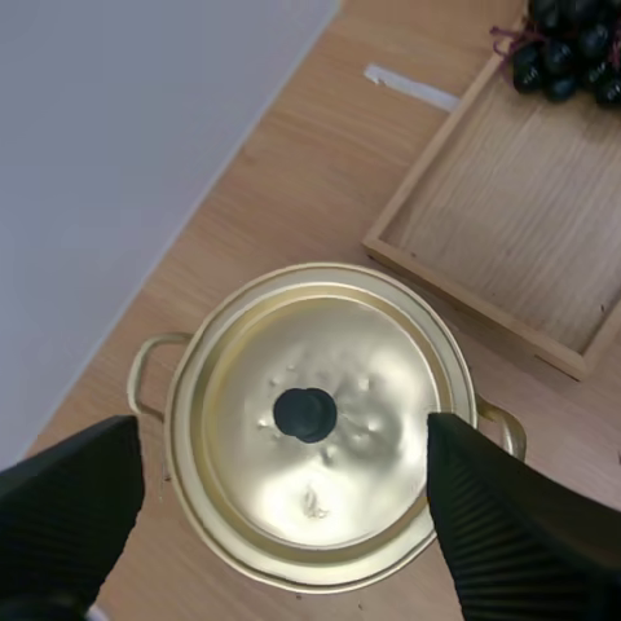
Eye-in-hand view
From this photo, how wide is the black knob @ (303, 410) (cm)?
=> 3.3
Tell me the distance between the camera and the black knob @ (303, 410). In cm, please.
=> 23.9
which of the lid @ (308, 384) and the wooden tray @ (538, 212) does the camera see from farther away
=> wooden tray
